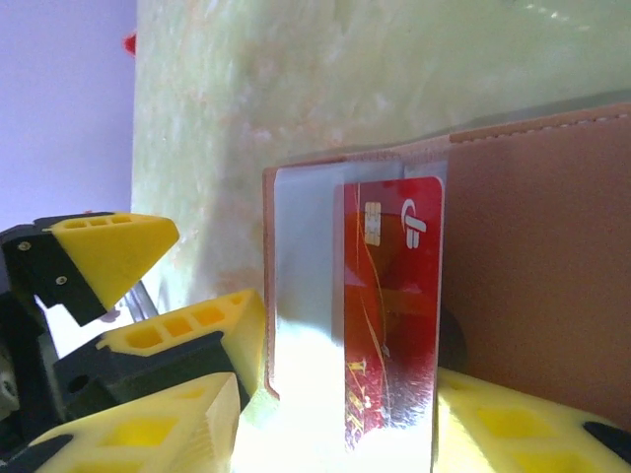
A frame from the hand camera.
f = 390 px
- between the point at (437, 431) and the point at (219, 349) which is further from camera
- The point at (219, 349).
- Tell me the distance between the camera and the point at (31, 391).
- 13.3 cm.
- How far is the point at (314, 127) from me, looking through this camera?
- 15.4 cm.
